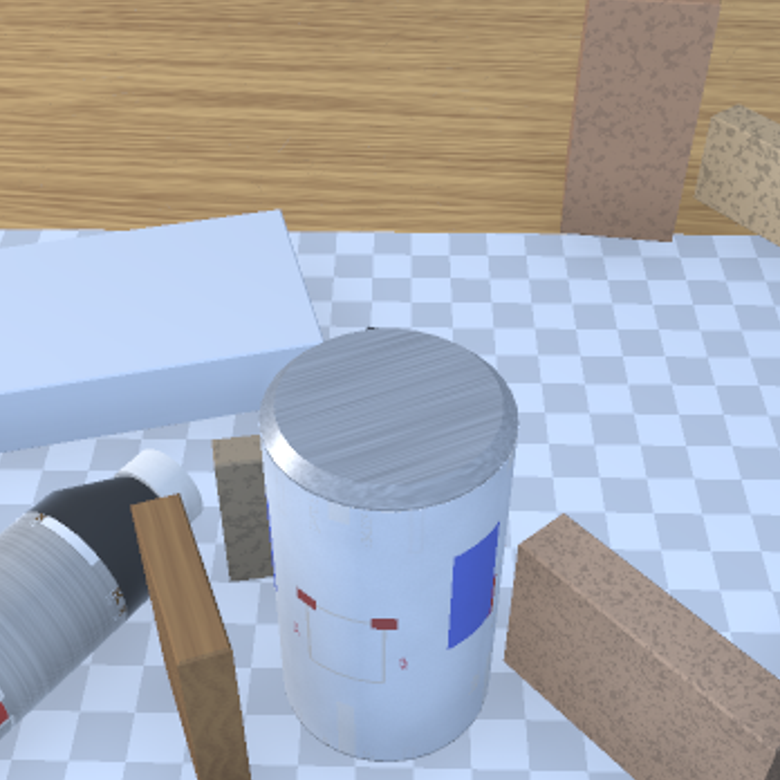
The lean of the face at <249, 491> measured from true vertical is 0 degrees.
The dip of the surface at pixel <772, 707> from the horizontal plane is 0 degrees.
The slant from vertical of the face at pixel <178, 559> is 90 degrees.
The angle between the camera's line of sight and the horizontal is 42 degrees.
